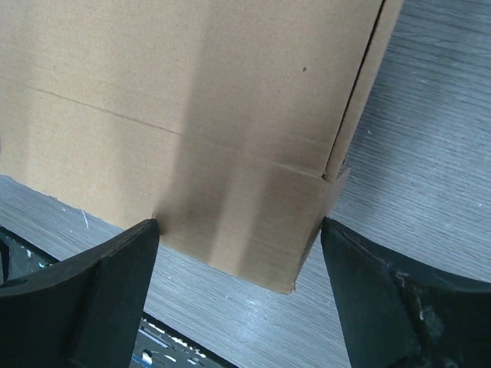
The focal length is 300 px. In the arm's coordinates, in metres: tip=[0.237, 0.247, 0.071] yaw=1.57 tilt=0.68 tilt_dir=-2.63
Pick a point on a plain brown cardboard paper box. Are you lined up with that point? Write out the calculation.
Plain brown cardboard paper box: pixel (205, 115)
Going straight down, the gripper lands at: (236, 223)
Error right in the image ≈ -0.010 m
Error up in the image ≈ 0.052 m
Image right, in the arm's axes = (cos(yaw), sin(yaw)) = (cos(1.57), sin(1.57)) = (0.001, 1.000)
Image up, in the arm's axes = (-sin(yaw), cos(yaw)) = (-1.000, 0.001)
Move = error right × image right + error up × image up = -0.010 × (0.001, 1.000) + 0.052 × (-1.000, 0.001) = (-0.052, -0.010) m
New position = tip + move = (0.237, 0.247) + (-0.052, -0.010) = (0.185, 0.237) m
Distance to move = √((-0.052)² + (-0.010)²) = 0.053 m
Lined up (within 0.02 m)? 0.053 ≥ 0.02, so no
